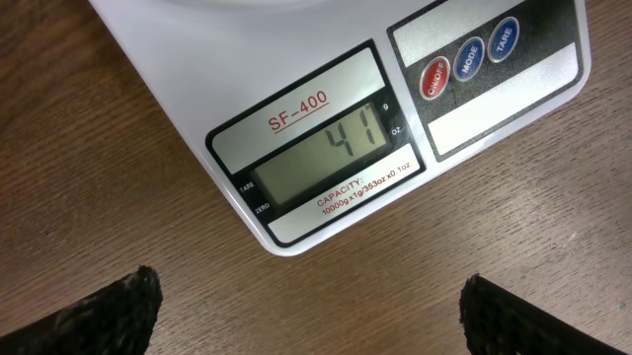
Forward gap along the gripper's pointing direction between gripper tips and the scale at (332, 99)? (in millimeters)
44 mm
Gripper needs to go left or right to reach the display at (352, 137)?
right
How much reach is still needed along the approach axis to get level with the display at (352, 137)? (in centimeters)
4.4 cm
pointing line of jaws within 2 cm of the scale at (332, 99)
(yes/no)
no
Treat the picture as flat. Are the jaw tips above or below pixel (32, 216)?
below
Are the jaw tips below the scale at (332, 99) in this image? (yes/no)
yes
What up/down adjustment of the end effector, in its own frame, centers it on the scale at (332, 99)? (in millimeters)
up: 47 mm
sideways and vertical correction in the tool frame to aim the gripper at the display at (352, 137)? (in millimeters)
right: 14 mm / up: 33 mm
